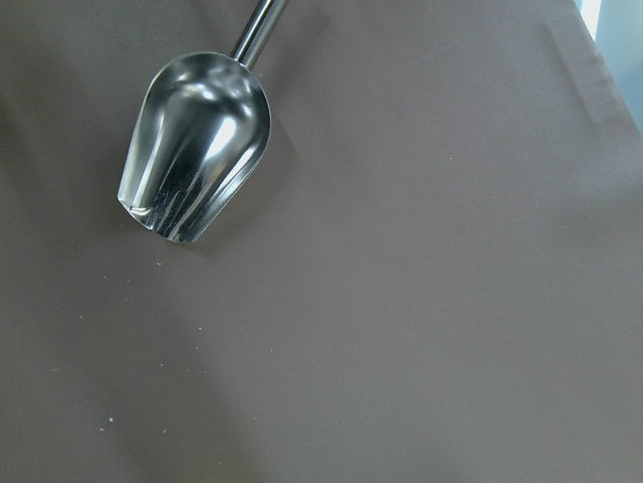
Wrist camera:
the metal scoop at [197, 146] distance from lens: 0.356 m.
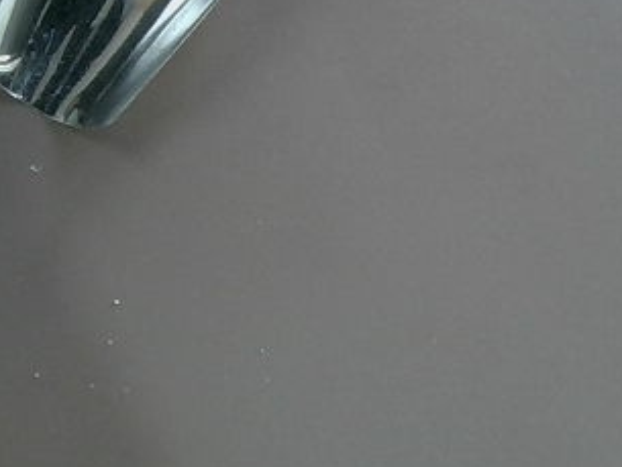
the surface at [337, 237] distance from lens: 0.385 m.
